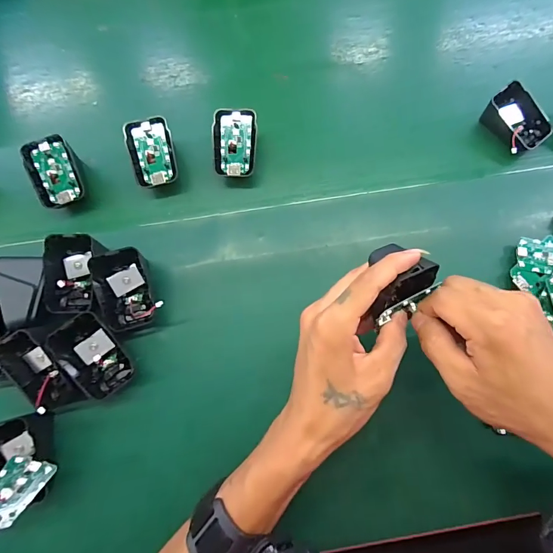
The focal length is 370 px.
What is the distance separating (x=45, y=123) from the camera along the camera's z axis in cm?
44.9

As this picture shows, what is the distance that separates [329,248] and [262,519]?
217 mm

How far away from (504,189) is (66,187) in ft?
1.453

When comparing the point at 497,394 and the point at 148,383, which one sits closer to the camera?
the point at 497,394

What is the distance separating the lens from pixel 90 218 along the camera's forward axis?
1.325 ft

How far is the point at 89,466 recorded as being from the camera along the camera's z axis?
33.2cm

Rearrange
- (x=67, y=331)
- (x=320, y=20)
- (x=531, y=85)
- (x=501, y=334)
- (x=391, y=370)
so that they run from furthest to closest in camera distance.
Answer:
1. (x=320, y=20)
2. (x=531, y=85)
3. (x=67, y=331)
4. (x=391, y=370)
5. (x=501, y=334)

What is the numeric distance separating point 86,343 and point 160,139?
206 millimetres

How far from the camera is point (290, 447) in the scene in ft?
0.834

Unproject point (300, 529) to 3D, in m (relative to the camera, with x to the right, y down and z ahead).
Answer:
(0.022, 0.195, 0.312)

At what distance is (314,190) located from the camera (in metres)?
0.385

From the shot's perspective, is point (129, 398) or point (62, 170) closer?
point (129, 398)

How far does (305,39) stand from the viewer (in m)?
0.569

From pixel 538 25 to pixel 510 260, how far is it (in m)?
0.324

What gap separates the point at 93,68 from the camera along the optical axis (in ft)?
1.517

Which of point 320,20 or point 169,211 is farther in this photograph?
point 320,20

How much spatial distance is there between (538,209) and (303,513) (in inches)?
13.69

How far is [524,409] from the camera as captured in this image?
0.711 feet

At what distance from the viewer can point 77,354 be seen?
343 millimetres

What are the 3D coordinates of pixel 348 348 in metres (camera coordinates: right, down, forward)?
(0.049, 0.045, 0.243)

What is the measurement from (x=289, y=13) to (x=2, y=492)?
659 millimetres

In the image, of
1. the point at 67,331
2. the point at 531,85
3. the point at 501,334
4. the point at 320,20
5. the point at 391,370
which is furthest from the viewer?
the point at 320,20

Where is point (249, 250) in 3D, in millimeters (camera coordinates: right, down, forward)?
(-24, -28, 365)
